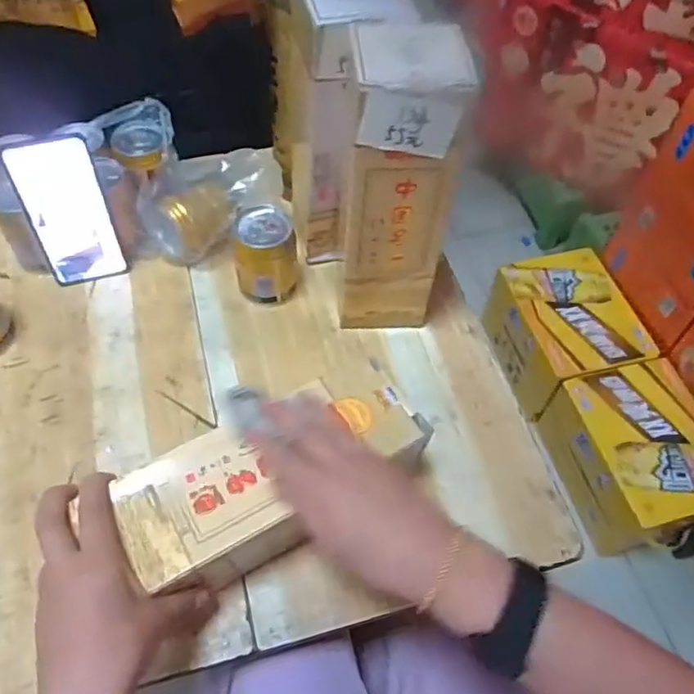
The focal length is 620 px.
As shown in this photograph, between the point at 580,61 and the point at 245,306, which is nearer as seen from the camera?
the point at 245,306

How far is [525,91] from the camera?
1329 millimetres

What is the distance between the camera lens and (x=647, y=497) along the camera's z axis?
961 mm

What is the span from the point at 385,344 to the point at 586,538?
0.69 metres

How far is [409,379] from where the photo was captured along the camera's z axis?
0.63m

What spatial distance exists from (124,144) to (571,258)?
0.88 metres

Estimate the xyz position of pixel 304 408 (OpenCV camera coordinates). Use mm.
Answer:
(-33, 48, 480)

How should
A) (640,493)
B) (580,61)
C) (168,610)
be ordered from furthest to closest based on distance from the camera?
1. (580,61)
2. (640,493)
3. (168,610)

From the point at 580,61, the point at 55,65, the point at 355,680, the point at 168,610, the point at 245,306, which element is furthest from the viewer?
the point at 580,61

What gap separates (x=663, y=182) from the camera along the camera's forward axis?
104.2 centimetres

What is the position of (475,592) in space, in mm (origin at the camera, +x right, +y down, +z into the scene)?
(78, 149, 377)

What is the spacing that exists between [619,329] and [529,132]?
50.3cm

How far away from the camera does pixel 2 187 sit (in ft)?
1.98

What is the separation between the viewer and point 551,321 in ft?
3.81

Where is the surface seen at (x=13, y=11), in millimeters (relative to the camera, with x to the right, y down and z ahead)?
(-336, -337, 624)

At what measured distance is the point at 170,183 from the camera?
26.30 inches

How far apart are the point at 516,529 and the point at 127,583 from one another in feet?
1.05

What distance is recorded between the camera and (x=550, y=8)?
118.6cm

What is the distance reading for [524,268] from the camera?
1230 millimetres

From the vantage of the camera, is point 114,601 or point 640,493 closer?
point 114,601

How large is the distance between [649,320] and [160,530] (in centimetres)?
99.6

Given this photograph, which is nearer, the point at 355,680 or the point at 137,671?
the point at 137,671

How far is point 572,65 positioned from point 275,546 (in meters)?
1.11
